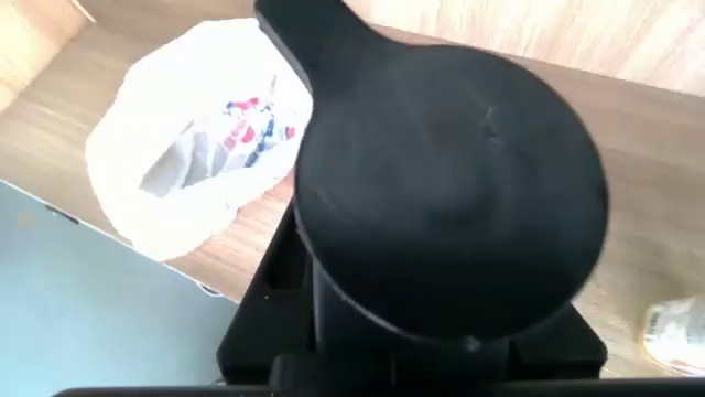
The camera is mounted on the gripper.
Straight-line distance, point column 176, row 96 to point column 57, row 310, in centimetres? 110.0cm
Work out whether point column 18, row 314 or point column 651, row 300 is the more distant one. point column 18, row 314
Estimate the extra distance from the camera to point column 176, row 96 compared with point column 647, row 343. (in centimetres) 17.4cm
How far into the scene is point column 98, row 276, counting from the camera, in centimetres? 120.4cm
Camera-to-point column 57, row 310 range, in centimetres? 116.8cm
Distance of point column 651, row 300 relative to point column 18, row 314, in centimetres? 166.2cm
